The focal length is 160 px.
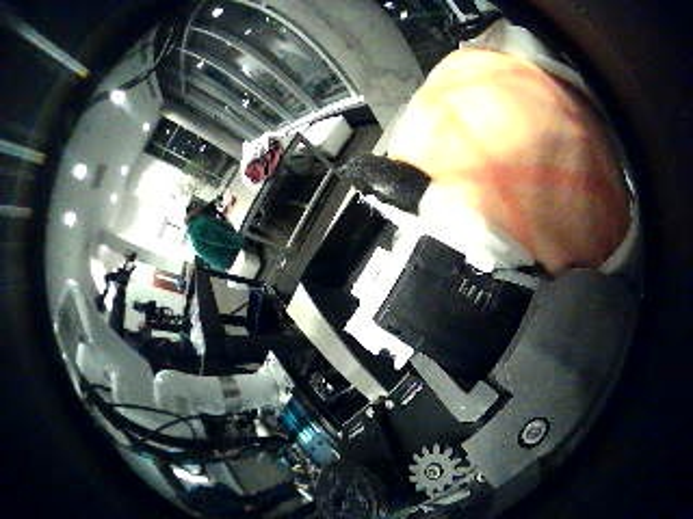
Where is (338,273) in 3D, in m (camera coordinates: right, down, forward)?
(-0.011, 0.042, 0.385)

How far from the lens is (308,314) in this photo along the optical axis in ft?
1.507

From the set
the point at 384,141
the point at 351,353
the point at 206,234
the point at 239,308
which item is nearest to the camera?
the point at 351,353

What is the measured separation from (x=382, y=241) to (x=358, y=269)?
0.091m

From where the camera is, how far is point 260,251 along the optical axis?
84.16 inches

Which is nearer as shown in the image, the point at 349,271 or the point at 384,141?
the point at 349,271

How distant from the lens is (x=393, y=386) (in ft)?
0.590

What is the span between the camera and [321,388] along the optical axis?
352 millimetres

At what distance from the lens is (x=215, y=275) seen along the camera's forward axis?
102.0cm

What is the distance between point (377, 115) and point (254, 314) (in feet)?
7.149

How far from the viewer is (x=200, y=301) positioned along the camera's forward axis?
23.43 inches

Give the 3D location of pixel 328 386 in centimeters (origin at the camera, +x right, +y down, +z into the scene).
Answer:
(-3.9, 33.1, 34.3)

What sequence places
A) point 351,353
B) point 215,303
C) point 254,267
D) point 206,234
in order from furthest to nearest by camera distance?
point 254,267
point 206,234
point 215,303
point 351,353

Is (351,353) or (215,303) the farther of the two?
(215,303)

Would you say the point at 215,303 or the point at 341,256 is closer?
the point at 341,256

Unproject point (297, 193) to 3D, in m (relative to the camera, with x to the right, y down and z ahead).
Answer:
(-0.613, -0.837, 2.055)

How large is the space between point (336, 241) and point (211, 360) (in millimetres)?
598

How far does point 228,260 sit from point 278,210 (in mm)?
979

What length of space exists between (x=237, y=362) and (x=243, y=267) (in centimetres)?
155.7

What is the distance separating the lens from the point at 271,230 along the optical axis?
7.009ft

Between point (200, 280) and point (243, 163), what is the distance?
105.7 centimetres

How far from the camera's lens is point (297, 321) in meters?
0.476

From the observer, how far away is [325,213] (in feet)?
5.044
